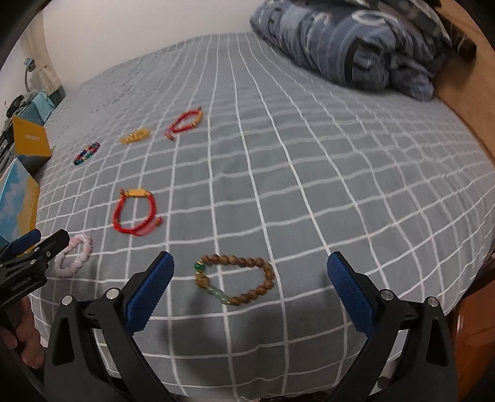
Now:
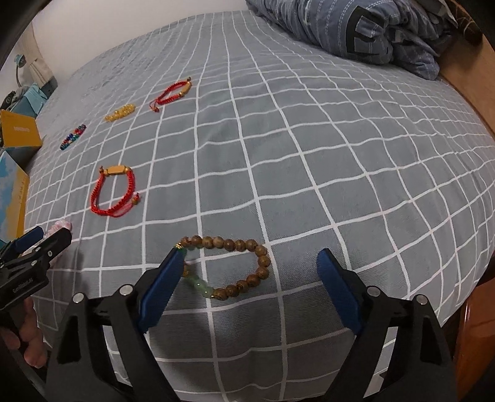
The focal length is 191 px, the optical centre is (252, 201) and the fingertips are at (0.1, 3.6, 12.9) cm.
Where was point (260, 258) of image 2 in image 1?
[266, 273]
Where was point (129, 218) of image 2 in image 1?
[152, 238]
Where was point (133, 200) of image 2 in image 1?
[156, 222]
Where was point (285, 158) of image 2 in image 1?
[287, 191]
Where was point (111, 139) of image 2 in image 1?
[129, 162]
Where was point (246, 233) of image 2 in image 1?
[255, 252]
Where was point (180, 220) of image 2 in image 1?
[200, 241]
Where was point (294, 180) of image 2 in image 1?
[294, 209]
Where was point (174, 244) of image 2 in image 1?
[195, 261]
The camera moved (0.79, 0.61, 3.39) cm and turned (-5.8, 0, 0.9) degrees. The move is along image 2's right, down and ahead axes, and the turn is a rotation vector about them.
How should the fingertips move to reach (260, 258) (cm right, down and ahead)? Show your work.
In image 1: (266, 273)
Lens distortion: small
Without the rotation = (266, 273) rotated by (5.8, 0, -0.9) degrees = (266, 251)
Disparity in y = 251 - 258 = -7 px, too small to triangulate
Depth by eye ≈ 12.4 cm
Right of the camera ≈ 0.5 cm
Down from the camera ≈ 3.9 cm
Offset = (right, down, depth) - fingertips = (0.5, 3.9, 12.4) - (0.1, 3.6, 12.9) = (0.4, 0.3, -0.5) cm
Between the fingers? yes
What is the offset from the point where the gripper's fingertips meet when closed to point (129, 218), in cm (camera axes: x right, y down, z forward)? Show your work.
In image 1: (152, 238)
Lens distortion: too large to triangulate
Depth by eye ≈ 14.6 cm
Right of the camera ≈ -11.1 cm
Down from the camera ≈ 1.6 cm
Offset = (right, down, depth) - fingertips = (-11.1, 1.6, 14.6) - (0.1, 3.6, 12.9) = (-11.2, -2.0, 1.7) cm
Between the fingers? no
